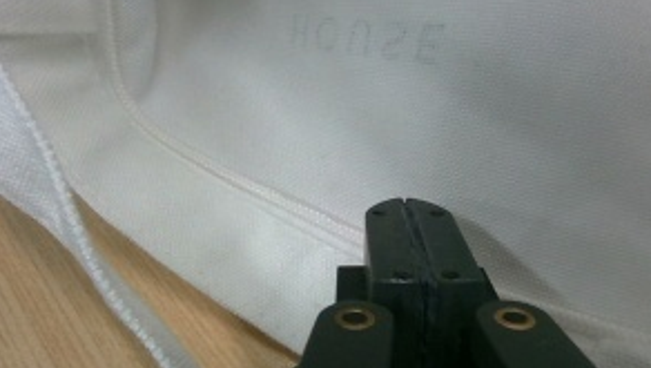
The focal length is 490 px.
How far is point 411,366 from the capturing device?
75 mm

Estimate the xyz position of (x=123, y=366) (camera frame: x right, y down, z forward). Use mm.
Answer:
(-45, 41, 109)

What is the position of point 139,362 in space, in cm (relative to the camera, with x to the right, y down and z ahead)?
(-3.8, 3.7, 10.0)

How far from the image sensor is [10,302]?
0.126 metres

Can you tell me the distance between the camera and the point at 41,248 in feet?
0.411

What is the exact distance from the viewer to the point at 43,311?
0.123 meters

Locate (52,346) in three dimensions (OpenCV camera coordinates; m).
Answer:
(-0.064, 0.039, 0.117)

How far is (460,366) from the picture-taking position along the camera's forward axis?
0.244ft

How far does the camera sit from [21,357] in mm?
117

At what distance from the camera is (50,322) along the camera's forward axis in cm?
12.1

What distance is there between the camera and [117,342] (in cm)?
10.8

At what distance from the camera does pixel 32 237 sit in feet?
0.434
